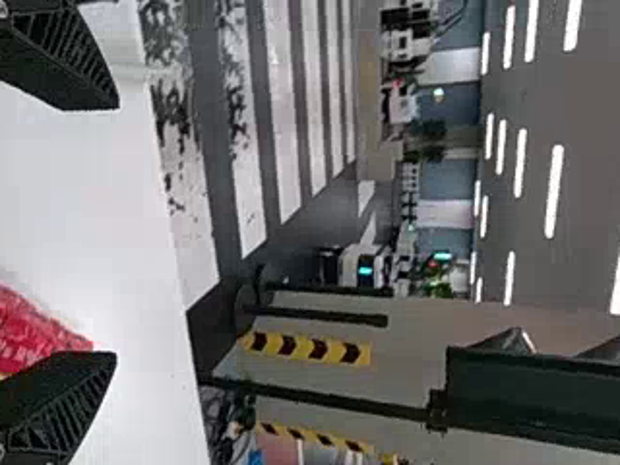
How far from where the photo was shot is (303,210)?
382.9 centimetres

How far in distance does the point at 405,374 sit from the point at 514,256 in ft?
21.527

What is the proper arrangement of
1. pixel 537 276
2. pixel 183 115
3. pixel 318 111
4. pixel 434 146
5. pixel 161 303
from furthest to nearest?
pixel 434 146 → pixel 537 276 → pixel 318 111 → pixel 183 115 → pixel 161 303

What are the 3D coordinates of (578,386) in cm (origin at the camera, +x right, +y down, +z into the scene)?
(89.3, 51.6, 147.5)

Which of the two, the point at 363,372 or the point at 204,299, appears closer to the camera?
the point at 204,299

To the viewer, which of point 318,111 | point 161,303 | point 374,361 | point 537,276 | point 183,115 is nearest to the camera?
point 161,303

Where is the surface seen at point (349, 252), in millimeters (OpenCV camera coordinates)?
(389, 203, 4277)

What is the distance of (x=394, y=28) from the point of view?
822.3 cm

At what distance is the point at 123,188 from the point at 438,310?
266.8 centimetres

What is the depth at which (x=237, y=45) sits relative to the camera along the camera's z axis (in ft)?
8.017

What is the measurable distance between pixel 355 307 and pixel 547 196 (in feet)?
14.493

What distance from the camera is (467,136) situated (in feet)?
42.040

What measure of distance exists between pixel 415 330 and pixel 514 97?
745.4 centimetres

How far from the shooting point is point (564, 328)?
258.0cm

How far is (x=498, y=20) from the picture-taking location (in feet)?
34.171

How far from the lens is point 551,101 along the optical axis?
19.963 feet

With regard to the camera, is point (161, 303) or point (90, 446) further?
point (161, 303)

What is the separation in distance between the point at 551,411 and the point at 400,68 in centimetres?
908.7

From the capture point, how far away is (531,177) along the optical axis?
7078 mm

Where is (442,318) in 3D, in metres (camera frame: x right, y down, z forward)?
(0.837, 0.549, 2.748)

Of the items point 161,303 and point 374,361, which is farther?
point 374,361

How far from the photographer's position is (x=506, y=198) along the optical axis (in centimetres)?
896.5

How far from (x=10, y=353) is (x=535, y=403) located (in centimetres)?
162.9
